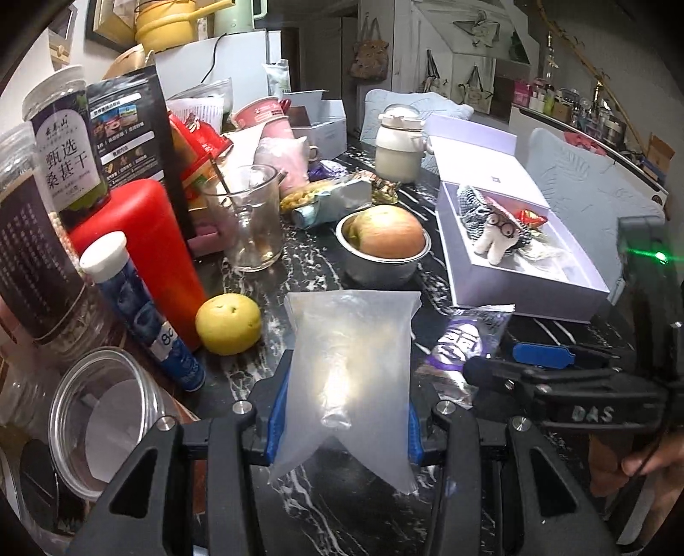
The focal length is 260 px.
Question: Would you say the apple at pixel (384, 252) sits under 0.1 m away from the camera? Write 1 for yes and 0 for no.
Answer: 0

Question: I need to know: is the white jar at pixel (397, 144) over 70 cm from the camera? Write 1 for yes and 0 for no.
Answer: 0

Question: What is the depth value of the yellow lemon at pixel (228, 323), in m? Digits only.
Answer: 0.192

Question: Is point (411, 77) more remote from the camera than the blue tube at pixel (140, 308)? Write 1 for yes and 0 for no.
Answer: 1

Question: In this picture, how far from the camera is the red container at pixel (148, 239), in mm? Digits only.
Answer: 145

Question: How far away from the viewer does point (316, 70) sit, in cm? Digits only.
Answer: 254.2

